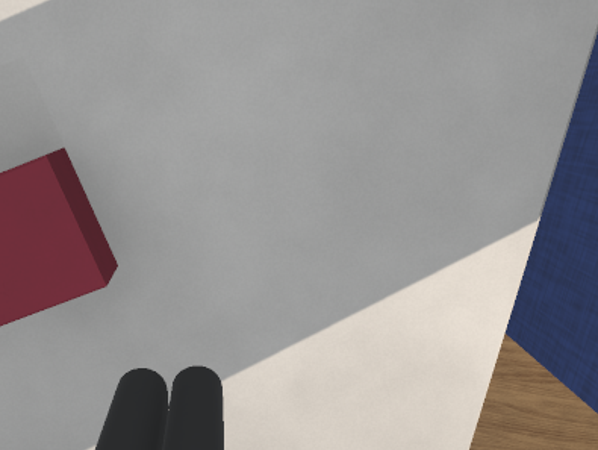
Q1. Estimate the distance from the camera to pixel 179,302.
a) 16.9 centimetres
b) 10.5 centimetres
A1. a)

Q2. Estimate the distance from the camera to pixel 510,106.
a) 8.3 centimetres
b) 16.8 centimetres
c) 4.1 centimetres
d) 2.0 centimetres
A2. b)

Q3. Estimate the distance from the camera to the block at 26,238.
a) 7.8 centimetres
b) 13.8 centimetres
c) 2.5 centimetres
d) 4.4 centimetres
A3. b)

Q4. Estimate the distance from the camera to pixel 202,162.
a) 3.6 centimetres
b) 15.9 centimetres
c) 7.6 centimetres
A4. b)

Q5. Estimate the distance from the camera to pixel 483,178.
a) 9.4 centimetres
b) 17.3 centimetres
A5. b)

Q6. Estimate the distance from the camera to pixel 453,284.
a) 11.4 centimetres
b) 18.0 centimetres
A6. b)

